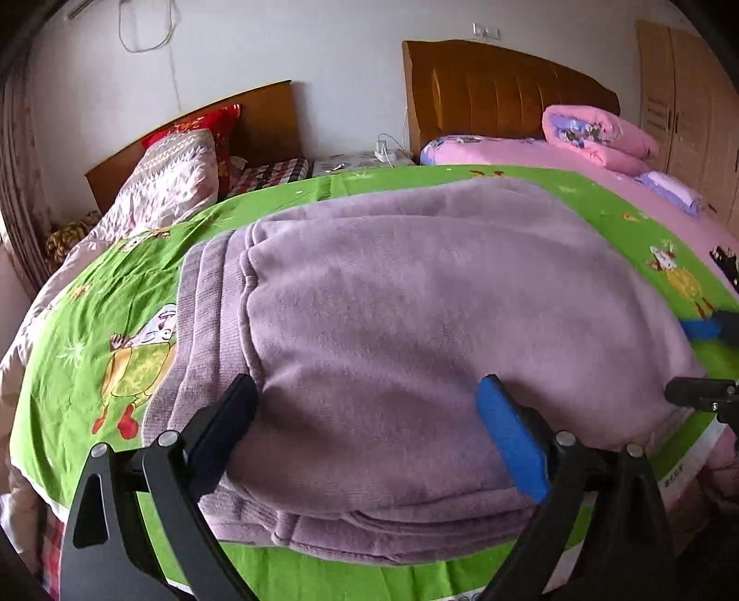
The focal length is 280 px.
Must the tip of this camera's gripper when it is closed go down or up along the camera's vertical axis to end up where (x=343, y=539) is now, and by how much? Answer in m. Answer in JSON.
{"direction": "down", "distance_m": 0.045}

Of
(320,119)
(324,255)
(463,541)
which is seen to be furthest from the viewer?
(320,119)

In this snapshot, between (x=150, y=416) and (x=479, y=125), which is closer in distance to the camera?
(x=150, y=416)

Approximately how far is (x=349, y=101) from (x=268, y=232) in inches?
59.21

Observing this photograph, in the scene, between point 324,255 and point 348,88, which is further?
point 348,88

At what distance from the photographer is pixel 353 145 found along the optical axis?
1.42m

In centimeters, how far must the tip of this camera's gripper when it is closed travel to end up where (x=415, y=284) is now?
5.0

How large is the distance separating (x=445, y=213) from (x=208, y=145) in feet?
3.98

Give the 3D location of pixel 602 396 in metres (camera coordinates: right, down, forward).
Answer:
(0.103, 0.040, 0.089)

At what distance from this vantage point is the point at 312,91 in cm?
117.9

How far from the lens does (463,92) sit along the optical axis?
1.13 m

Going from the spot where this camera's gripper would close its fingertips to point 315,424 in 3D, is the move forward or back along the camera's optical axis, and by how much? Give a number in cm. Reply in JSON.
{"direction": "back", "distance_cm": 3.7}

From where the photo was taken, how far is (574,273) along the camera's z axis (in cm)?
13.3

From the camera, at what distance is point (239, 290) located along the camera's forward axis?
13.5 centimetres

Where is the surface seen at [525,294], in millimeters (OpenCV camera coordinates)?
(78, -5, 125)

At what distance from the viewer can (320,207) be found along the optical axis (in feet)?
0.59

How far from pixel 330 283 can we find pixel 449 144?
1.24m

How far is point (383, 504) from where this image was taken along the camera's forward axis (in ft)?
0.24

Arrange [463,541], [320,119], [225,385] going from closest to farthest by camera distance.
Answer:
[463,541] → [225,385] → [320,119]

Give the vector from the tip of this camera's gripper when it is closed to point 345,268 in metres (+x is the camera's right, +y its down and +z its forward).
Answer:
(-0.010, -0.052, 0.007)

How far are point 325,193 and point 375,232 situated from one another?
291 mm

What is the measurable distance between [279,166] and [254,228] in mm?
1349

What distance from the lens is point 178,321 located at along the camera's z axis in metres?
0.13

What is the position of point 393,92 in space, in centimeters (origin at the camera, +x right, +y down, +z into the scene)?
(14.1, -115.7, 123.6)

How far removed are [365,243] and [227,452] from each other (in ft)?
0.38

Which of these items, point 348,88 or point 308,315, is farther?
point 348,88

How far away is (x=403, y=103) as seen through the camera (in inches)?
50.56
